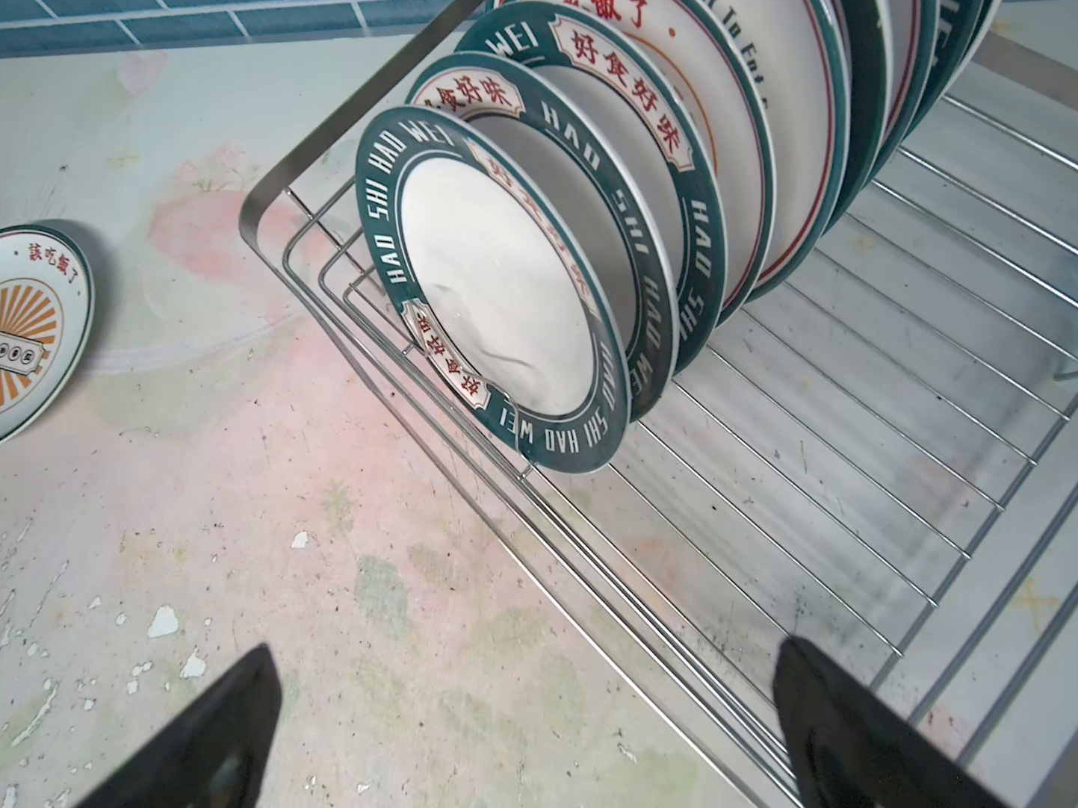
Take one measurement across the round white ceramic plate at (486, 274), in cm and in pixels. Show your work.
True size ≈ 17.4 cm
Edges: (383, 111), (605, 464)
Size in the image = √((605 - 383)² + (464 - 111)²) = 417 px
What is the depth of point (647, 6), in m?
0.197
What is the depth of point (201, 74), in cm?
46.3
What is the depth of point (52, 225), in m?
0.438
